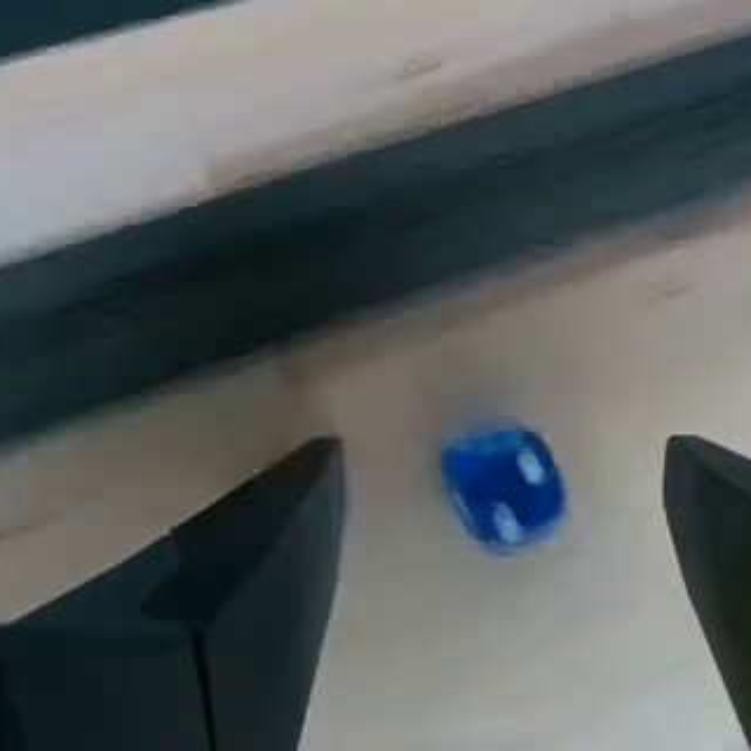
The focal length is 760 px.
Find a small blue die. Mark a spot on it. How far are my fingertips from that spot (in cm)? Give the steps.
Where the fingertips would meet: at (516, 469), depth ≈ 11.0 cm
Small blue die: at (505, 484), depth ≈ 10.8 cm
Forward = object depth - fingertip depth = 10.8 - 11.0 = -0.2 cm
Right of the fingertips ≈ -0.2 cm
Down from the fingertips ≈ 0.2 cm
Straight-line distance = √(forward² + right² + down²) = √((-0.2)² + (-0.2)² + 0.2²) = 0.3 cm
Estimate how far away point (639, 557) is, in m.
0.120
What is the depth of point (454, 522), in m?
0.112
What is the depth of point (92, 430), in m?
0.098
